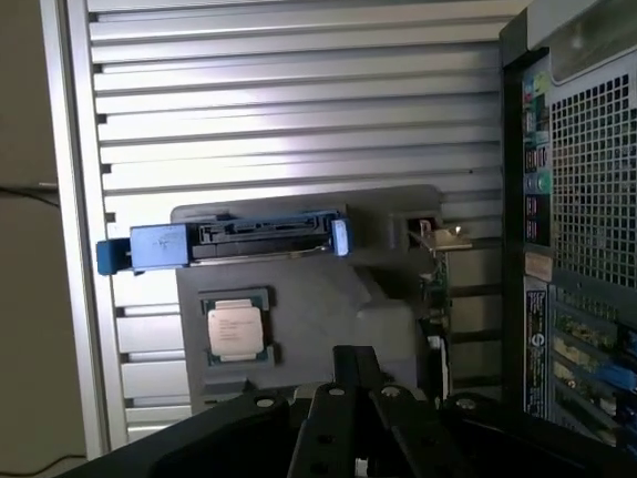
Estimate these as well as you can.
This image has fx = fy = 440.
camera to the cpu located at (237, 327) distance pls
34.4 centimeters

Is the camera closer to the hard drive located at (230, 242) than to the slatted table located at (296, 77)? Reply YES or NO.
YES

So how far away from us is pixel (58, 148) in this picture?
35.2 centimeters

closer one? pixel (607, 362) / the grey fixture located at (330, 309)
pixel (607, 362)

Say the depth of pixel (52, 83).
34.7 centimeters

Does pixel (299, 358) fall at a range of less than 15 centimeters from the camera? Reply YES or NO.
NO

